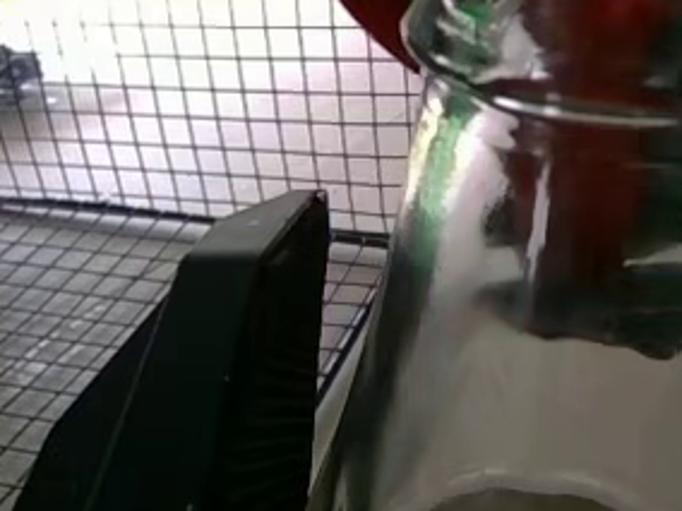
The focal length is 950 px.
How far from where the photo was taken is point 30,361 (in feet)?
1.071

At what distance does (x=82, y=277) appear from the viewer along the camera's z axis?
369mm

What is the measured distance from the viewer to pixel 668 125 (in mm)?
67

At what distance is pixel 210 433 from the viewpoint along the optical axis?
2.62 inches

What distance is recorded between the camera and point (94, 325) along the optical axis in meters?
0.340

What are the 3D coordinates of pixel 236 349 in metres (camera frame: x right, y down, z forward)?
(-0.008, 0.007, 0.073)

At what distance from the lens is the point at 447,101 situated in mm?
74

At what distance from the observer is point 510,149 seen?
0.071 metres

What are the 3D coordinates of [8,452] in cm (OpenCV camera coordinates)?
(-9.4, 5.5, 28.9)

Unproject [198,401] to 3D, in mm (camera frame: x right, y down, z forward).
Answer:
(-10, 10, 69)

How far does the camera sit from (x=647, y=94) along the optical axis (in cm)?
6.6

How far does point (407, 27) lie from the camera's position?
7.6 cm
